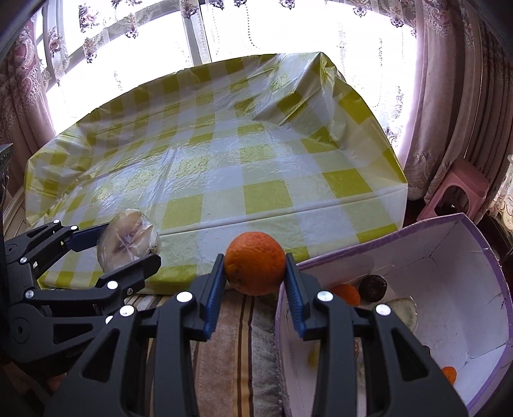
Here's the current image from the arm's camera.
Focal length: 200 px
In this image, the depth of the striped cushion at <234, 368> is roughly 13cm.
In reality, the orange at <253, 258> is 3cm wide.
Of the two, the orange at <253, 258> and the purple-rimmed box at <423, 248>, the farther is the purple-rimmed box.
